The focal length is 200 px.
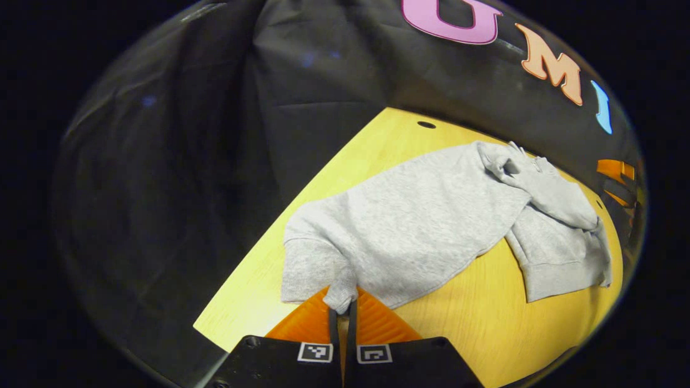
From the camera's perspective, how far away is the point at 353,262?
0.153 meters

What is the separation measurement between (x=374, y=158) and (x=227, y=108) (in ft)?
1.258

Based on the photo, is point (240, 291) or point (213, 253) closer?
point (240, 291)

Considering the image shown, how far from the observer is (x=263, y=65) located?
0.432 m

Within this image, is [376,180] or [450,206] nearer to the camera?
[450,206]

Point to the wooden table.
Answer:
(496,330)

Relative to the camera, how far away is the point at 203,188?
0.373 metres

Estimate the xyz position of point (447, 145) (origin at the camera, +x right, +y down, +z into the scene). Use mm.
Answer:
(231, -129, 401)

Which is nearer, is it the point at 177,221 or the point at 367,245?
the point at 367,245

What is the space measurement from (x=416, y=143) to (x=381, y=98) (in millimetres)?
289

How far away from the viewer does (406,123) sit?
493mm

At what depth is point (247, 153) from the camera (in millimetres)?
516

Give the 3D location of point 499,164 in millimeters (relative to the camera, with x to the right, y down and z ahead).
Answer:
(230, -56, 232)

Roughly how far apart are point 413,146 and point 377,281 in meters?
0.317

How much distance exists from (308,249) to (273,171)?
58.0 cm

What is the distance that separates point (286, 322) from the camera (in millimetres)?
82

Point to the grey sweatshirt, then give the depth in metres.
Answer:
(421, 223), 0.190 metres

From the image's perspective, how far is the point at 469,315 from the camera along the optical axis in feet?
0.381

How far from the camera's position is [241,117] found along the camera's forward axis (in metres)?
0.451
